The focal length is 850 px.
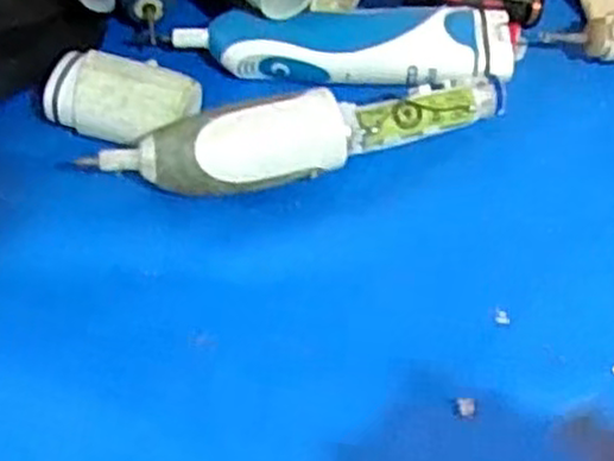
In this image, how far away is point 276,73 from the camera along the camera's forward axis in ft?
1.182

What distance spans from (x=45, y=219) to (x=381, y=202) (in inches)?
5.02

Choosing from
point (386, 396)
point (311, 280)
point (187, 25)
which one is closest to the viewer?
point (386, 396)

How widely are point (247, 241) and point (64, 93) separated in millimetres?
94

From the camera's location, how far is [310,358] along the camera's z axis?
0.288m

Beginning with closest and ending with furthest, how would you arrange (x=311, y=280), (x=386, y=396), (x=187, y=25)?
(x=386, y=396), (x=311, y=280), (x=187, y=25)

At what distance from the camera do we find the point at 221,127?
30.6 cm

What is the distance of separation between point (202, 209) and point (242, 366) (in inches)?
2.63

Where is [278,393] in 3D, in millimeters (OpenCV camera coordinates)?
(-9, 54, 280)

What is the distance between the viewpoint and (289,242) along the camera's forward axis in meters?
0.317

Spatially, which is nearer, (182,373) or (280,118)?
(182,373)

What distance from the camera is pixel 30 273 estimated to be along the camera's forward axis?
11.84 inches

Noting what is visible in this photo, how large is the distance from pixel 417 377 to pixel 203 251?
91 mm

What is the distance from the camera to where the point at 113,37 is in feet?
1.223

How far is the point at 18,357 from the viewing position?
0.920 ft

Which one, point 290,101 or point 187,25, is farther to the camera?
point 187,25

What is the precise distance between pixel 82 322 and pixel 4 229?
0.051 metres

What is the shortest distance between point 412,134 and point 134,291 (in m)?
0.126

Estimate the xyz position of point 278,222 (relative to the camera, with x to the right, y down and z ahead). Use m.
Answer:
(-0.011, -0.003, 0.322)

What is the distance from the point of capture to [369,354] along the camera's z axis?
0.946ft

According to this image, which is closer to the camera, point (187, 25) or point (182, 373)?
point (182, 373)

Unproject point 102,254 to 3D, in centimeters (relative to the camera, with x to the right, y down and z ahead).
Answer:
(-7.4, 0.9, 30.8)

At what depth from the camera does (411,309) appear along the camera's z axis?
11.84 inches
